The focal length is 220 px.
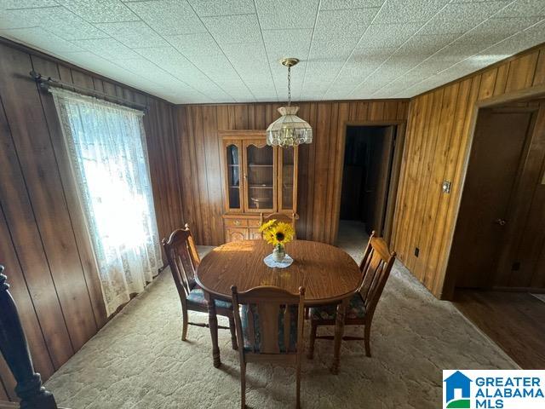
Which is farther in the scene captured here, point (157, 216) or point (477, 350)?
point (157, 216)

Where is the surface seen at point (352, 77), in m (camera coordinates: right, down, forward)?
(0.79, -1.26, 2.17)

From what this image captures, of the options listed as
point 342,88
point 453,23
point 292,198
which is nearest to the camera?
point 453,23

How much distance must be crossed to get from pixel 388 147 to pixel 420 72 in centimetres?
148

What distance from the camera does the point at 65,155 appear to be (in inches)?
68.3

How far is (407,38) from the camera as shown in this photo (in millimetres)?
1418

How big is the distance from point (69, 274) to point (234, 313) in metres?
1.51

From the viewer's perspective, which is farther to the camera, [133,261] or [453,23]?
[133,261]

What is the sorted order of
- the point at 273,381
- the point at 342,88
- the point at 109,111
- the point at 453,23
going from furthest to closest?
the point at 342,88, the point at 109,111, the point at 273,381, the point at 453,23

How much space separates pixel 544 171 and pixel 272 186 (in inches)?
118

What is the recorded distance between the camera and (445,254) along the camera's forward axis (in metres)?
2.33

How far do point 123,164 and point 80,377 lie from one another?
180 centimetres

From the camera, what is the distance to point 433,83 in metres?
2.38

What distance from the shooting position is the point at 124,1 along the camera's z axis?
106 cm

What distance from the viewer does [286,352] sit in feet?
4.45

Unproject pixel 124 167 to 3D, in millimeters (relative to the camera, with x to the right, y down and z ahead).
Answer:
(-1523, -382, 2264)

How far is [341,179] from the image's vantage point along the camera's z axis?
3.43 meters

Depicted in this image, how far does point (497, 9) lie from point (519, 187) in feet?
6.75

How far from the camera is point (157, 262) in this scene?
2861 mm

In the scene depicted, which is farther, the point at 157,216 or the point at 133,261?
the point at 157,216

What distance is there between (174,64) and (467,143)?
2.74 meters

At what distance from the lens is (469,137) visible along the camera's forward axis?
2.06 metres

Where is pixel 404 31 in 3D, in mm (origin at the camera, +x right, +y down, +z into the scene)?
(800, -1049, 1335)
